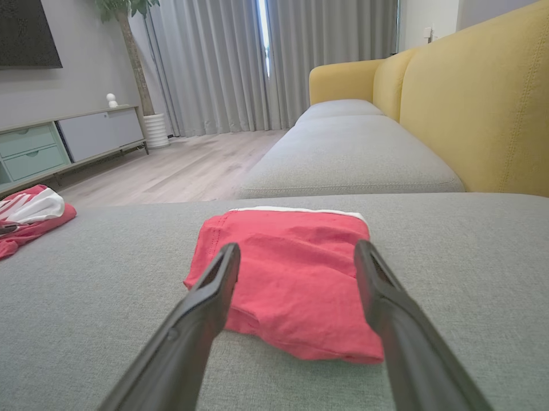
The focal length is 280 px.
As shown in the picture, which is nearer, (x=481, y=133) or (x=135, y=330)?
(x=135, y=330)

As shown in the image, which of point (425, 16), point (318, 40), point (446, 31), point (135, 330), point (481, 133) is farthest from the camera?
point (318, 40)

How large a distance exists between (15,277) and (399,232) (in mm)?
477

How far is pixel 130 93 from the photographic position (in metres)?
3.389

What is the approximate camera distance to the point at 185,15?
3574 mm

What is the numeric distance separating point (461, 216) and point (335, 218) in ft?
0.664

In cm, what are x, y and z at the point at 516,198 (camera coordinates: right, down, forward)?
(38.4, -1.3, 41.8)

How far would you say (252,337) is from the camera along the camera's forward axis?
0.721 ft

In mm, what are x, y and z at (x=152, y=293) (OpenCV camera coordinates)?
(-123, 89, 284)

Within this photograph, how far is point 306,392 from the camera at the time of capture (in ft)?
0.581

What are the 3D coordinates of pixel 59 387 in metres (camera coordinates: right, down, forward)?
(-0.165, 0.139, 0.208)

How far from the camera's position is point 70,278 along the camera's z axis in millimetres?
331

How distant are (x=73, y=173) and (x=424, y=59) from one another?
2.905 metres

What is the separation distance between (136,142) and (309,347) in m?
3.221

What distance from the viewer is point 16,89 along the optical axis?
2.238m

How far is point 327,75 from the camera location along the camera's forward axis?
2714 mm

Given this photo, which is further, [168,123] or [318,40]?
[168,123]

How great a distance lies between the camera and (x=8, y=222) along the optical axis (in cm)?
44.6

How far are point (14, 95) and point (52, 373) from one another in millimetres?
2840

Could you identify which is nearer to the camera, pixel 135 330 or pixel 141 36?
pixel 135 330

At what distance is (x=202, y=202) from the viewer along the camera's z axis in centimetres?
54.1

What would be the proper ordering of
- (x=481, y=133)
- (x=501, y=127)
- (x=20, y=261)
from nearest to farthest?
(x=20, y=261), (x=501, y=127), (x=481, y=133)

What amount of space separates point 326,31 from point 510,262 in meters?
3.696
